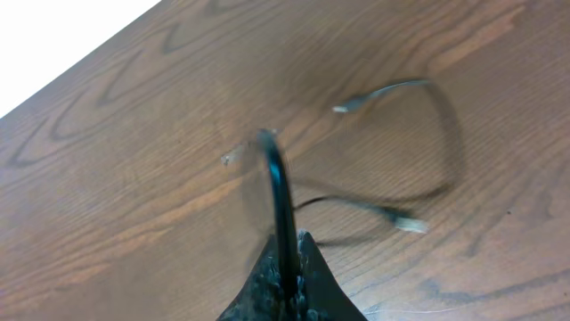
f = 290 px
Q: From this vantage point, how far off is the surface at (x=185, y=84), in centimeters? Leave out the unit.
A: 42.1
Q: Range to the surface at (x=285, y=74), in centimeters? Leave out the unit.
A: 37.9
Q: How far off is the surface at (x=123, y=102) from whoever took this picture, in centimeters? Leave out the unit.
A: 44.7
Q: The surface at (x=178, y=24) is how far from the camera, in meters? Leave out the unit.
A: 0.451
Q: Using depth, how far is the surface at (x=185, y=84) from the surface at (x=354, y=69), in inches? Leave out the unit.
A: 9.4
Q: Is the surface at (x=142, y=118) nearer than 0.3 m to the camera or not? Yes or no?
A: no
